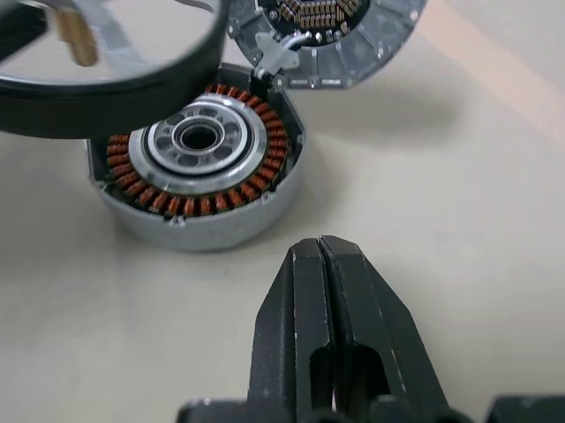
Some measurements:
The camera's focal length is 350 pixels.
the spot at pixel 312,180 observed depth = 16.9 cm
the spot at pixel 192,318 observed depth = 12.9 cm
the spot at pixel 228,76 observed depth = 16.6 cm
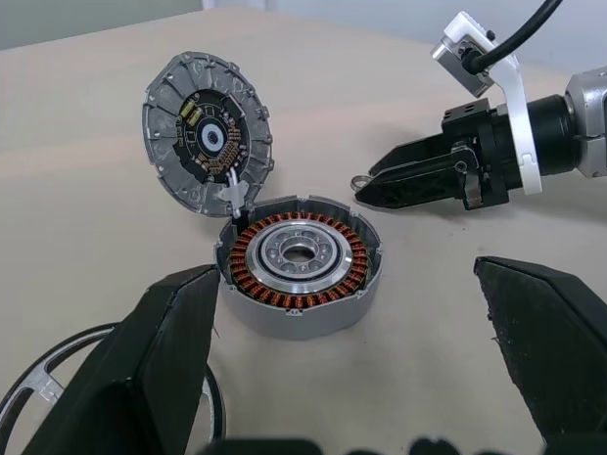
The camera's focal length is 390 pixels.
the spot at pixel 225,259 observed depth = 21.2 cm
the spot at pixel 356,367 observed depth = 18.5 cm
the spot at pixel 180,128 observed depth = 20.0 cm
